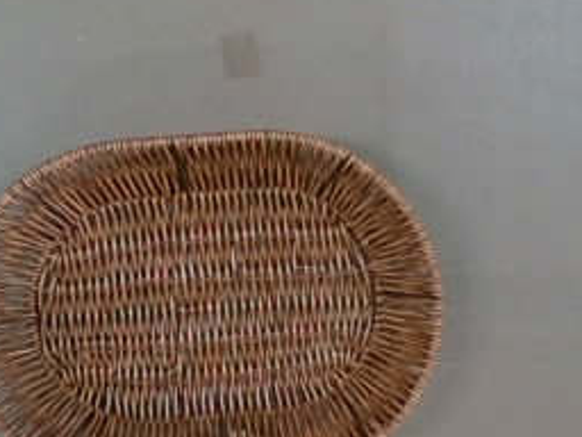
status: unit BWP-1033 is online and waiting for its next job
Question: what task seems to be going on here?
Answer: none that's clear, nothing's being handled

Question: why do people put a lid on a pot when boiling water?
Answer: it keeps the heat in so the water boils faster.

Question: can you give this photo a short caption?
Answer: oval wicker basket on a grey surface

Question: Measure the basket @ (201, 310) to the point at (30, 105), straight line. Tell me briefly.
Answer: About 171 mm apart.

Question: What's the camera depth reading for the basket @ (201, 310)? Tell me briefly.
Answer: Somewhere near 577 mm.

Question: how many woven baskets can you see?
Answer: just one

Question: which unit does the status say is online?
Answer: the unit that's online is BWP-1033.

